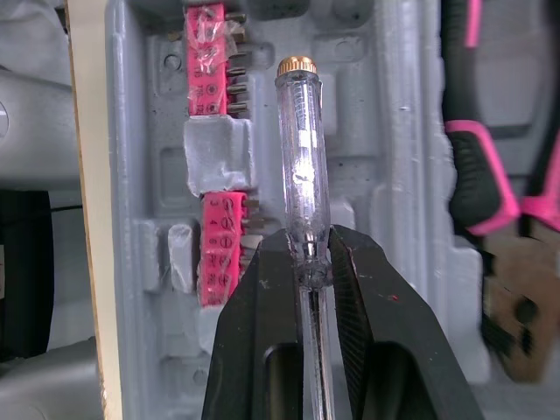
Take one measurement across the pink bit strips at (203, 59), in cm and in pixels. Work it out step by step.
Real span: about 1.6 cm
Opposite edges: (187, 60), (226, 58)
Apparent span = sqrt((226 - 187)^2 + (60 - 58)^2) = 39 px
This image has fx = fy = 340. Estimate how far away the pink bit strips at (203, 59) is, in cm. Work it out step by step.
Depth = focal length * real span / apparent span = 340 * 1.6 / 39 = 13.9 cm
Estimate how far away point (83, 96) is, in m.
0.16
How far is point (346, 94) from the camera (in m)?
0.14
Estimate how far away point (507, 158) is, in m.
0.13
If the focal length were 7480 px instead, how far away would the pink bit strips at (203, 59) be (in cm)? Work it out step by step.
Depth = focal length * real span / apparent span = 7480 * 1.6 / 39 = 306.9 cm
